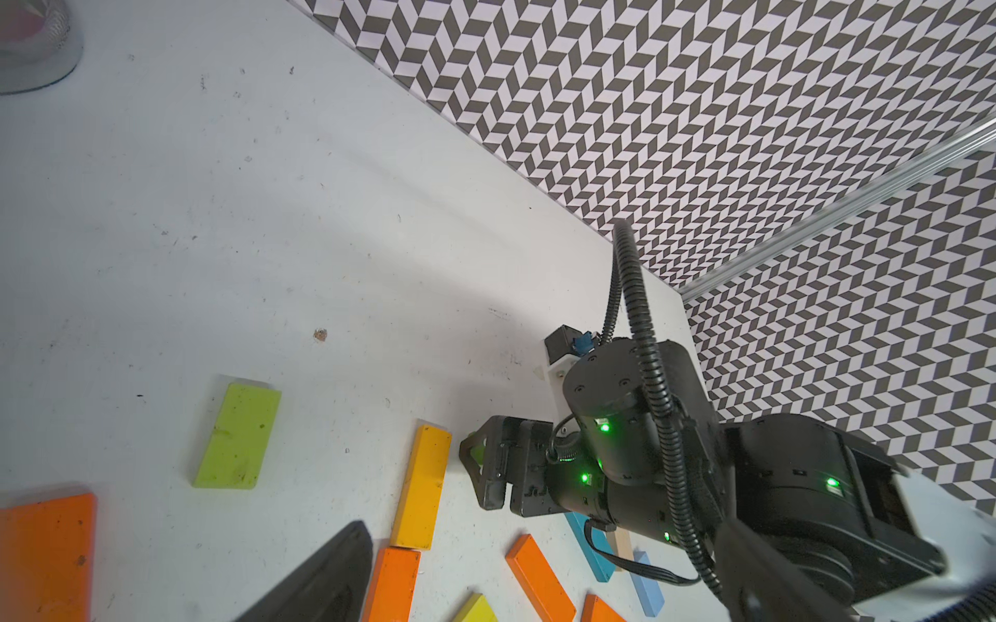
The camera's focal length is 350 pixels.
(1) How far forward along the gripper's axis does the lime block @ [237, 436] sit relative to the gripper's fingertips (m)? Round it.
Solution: About 0.11m.
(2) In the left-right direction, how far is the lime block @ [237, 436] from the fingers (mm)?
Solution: 186mm left to line up with the lime block @ [237, 436].
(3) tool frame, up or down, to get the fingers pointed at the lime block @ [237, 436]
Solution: To aim directly at the lime block @ [237, 436], the end effector must shift, in its own frame, down.
